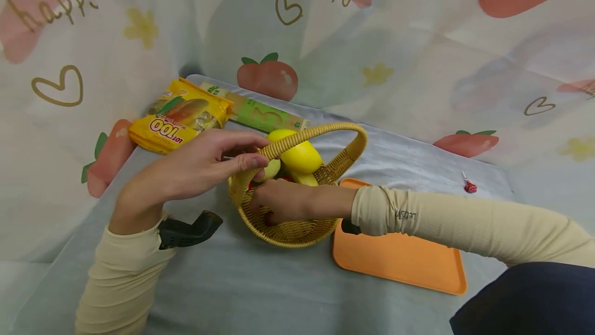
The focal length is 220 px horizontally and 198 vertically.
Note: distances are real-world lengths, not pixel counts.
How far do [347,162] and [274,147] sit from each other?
0.605 feet

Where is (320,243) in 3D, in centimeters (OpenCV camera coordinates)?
(6.7, 16.7, 44.4)

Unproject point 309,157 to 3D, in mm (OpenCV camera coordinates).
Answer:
(44, -22, 434)

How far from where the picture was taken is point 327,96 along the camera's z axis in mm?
580

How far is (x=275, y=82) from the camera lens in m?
0.575

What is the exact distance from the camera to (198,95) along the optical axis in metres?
0.450

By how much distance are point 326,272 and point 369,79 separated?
464 mm

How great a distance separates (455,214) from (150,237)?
305 mm

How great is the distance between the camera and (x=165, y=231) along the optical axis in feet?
0.760

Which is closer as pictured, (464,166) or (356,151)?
(356,151)

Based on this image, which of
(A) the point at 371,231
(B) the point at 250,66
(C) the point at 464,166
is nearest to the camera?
(A) the point at 371,231

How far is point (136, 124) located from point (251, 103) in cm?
24.7

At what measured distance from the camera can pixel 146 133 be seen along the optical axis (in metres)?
0.418

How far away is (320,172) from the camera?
0.470 metres

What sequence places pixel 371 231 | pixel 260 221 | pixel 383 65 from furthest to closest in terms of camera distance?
pixel 383 65 → pixel 260 221 → pixel 371 231

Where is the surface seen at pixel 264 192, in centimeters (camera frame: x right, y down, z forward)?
(-3.2, 3.8, 31.8)

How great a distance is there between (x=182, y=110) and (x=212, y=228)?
0.928ft

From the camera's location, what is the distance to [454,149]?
0.685 m

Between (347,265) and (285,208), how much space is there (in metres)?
0.229

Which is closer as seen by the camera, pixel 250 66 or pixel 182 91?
pixel 182 91

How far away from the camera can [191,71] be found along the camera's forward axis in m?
0.601

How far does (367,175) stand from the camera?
0.554m
